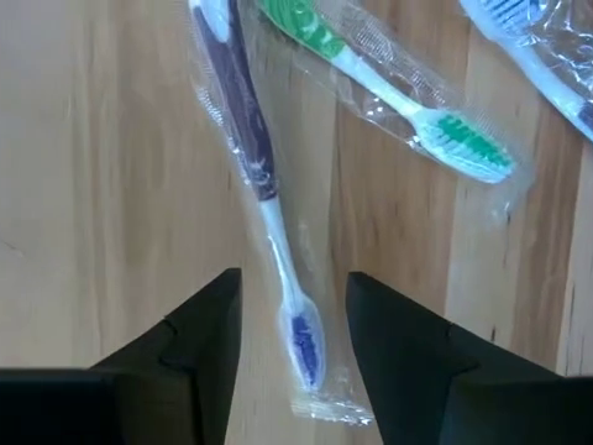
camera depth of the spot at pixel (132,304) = 132 millimeters
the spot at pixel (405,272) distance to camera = 143 millimeters
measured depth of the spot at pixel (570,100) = 141 millimeters
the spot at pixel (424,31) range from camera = 135 millimeters
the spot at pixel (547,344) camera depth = 152 millimeters
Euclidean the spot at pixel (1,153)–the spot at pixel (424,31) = 144 millimeters
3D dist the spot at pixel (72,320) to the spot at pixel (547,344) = 169 millimeters
